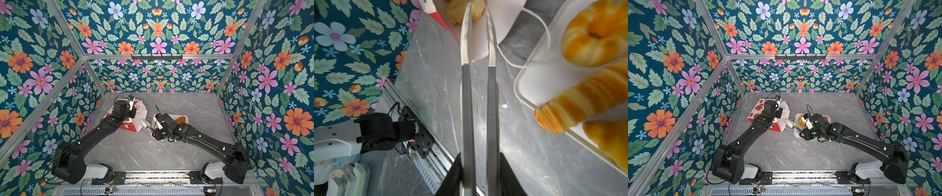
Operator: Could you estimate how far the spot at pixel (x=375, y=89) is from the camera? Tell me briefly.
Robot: About 57.6cm from the camera.
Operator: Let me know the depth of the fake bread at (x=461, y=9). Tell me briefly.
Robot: Somewhere near 26.7cm.
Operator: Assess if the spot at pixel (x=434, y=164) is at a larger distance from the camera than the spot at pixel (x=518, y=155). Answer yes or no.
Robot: Yes.
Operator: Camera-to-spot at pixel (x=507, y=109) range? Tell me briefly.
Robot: The depth is 25.6cm.
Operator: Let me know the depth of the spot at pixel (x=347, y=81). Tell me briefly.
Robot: 50.0cm or so.
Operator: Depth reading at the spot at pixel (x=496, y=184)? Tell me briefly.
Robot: About 6.8cm.
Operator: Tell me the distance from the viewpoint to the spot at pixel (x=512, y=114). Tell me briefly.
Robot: Roughly 25.0cm.
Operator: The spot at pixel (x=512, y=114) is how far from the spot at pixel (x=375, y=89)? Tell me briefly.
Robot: Somewhere around 63.8cm.
